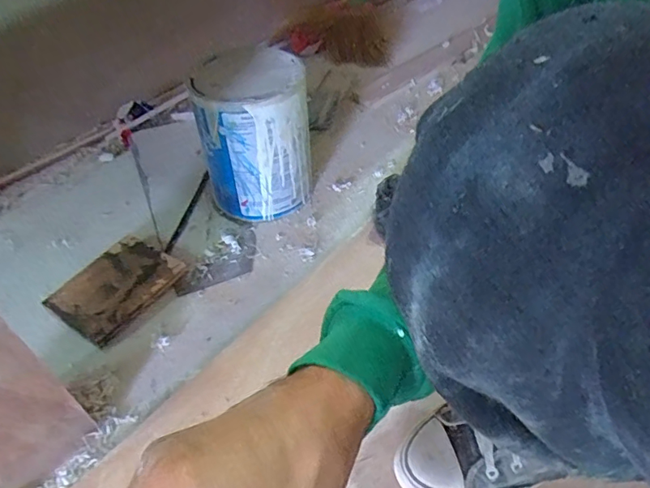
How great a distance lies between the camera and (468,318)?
0.153 m

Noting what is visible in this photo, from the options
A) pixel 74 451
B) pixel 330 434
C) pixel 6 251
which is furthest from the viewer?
pixel 6 251

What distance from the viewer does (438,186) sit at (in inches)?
6.06

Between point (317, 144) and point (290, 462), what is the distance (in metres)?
0.759

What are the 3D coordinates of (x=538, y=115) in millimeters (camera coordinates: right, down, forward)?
(58, -35, 136)

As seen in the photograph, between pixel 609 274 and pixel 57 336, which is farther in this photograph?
pixel 57 336

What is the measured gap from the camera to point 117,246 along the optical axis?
733 millimetres

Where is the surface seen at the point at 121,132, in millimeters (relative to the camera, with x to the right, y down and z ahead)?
(-388, -213, 962)

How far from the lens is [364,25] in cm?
127.3

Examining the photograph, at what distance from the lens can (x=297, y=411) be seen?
246mm

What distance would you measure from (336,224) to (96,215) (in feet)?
1.282

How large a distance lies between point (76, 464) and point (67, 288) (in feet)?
0.815

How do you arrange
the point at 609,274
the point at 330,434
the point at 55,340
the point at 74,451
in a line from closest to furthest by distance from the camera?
the point at 609,274, the point at 330,434, the point at 74,451, the point at 55,340

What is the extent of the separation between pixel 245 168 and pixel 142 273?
8.02 inches

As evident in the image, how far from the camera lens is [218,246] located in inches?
29.37

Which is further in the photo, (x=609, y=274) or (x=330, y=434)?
(x=330, y=434)

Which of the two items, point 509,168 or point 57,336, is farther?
point 57,336

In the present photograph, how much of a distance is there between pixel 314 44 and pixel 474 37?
14.84 inches

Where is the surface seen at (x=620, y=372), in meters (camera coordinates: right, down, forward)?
(0.077, 0.034, 0.130)

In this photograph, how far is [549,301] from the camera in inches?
5.34

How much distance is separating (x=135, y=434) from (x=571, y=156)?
53.3 centimetres

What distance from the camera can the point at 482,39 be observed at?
1176mm

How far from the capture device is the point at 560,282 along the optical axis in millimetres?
132
